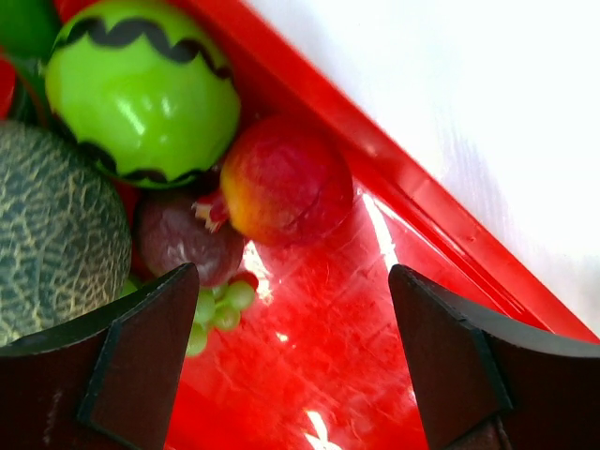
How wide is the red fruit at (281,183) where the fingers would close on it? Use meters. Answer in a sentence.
The true width of the red fruit at (281,183) is 0.065 m.
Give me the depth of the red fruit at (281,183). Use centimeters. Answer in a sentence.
In camera coordinates, the red fruit at (281,183) has a depth of 16.1 cm.
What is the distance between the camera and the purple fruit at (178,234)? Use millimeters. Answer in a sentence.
The camera sees the purple fruit at (178,234) at a depth of 182 mm.
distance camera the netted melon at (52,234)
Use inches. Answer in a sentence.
The camera is separated from the netted melon at (52,234) by 5.3 in.
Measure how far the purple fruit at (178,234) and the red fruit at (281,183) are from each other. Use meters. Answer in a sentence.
The distance from the purple fruit at (178,234) to the red fruit at (281,183) is 0.061 m.
